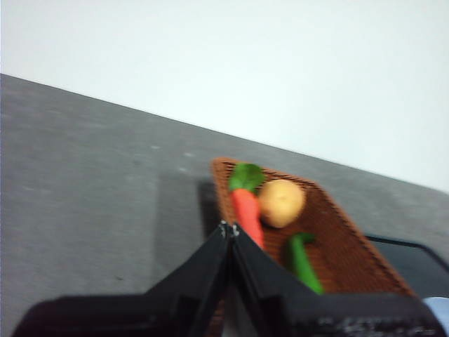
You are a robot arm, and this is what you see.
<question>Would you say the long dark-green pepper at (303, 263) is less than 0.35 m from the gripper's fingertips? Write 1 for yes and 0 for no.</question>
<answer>1</answer>
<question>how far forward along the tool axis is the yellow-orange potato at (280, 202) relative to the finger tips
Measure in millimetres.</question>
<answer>271</answer>
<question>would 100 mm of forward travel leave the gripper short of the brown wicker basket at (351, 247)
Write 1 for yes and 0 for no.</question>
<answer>1</answer>
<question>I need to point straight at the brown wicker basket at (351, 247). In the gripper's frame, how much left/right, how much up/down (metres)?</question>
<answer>0.151 right, then 0.162 down</answer>
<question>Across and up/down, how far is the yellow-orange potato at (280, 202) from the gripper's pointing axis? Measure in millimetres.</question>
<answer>66 right, then 116 down</answer>
